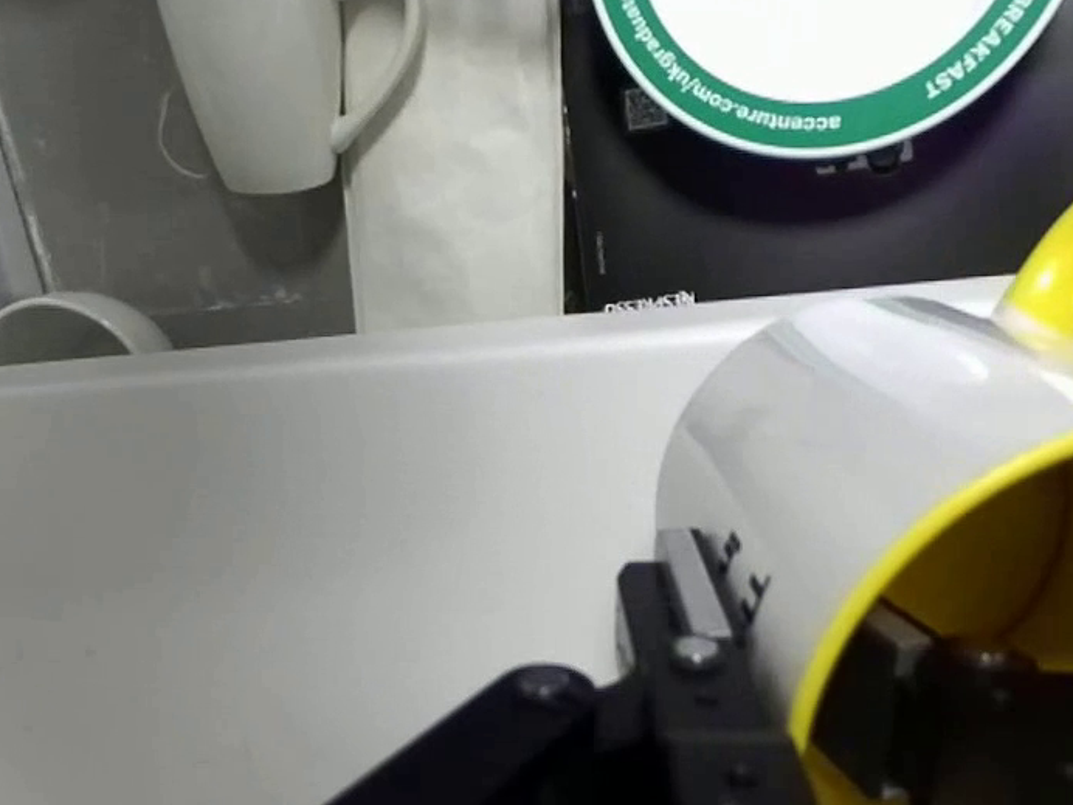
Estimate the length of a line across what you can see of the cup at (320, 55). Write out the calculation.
Actual size ≈ 9.2 cm
Opposite edges: (174, 55), (413, 55)
Size in the image = 413 - 174 = 239 px
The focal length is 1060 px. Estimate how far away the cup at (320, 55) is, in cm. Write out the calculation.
Distance from the camera = focal length * actual size / size in the image = 1060 * 9.2 / 239 = 40.8 cm
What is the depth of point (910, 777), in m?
0.131
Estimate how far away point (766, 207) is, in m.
0.417
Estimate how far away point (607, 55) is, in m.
0.424
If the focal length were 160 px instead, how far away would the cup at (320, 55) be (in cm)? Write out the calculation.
Distance from the camera = focal length * actual size / size in the image = 160 * 9.2 / 239 = 6.2 cm
